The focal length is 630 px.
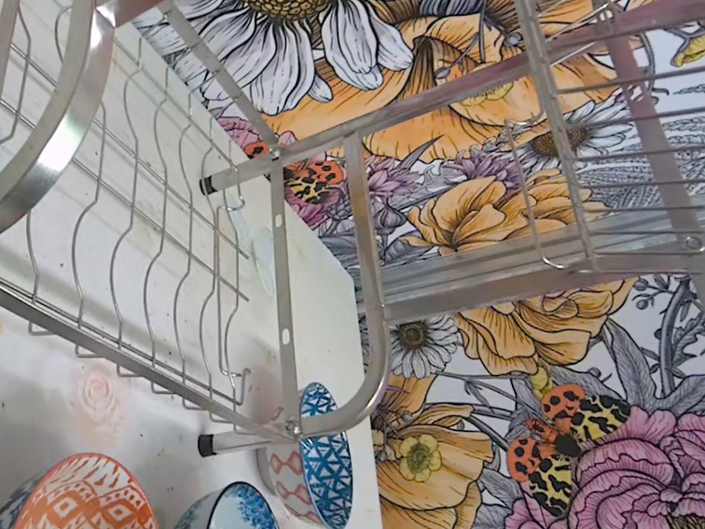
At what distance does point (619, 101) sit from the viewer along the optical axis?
2.543 ft

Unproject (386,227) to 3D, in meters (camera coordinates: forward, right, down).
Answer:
(0.936, 0.035, -0.050)

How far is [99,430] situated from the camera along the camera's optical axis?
371mm

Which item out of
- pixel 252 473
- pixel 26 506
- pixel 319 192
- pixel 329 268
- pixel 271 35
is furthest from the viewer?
pixel 329 268

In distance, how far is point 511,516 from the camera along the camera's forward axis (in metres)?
0.90

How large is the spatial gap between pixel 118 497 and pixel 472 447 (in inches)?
27.51

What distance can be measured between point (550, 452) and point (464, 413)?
0.353ft

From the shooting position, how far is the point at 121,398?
1.306 ft

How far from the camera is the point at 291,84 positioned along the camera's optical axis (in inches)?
26.13

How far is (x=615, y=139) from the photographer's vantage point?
831mm

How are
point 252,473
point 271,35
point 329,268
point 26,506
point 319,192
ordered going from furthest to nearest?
point 329,268
point 319,192
point 271,35
point 252,473
point 26,506

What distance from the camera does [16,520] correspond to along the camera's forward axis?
23.0 cm

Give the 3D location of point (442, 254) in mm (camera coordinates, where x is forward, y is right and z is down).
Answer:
(1016, 116, -16)

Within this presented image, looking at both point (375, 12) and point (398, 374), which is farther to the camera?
point (398, 374)

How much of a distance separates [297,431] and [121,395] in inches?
5.01

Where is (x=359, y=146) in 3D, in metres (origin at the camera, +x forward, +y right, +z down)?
(0.540, 0.000, -0.091)

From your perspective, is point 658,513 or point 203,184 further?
point 658,513

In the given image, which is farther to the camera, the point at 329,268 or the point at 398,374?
the point at 398,374

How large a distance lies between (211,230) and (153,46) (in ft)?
0.58

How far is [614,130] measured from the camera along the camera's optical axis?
817 mm

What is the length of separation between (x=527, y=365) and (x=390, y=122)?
52.2cm

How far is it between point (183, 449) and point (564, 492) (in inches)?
23.08

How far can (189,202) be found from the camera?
1.819 feet
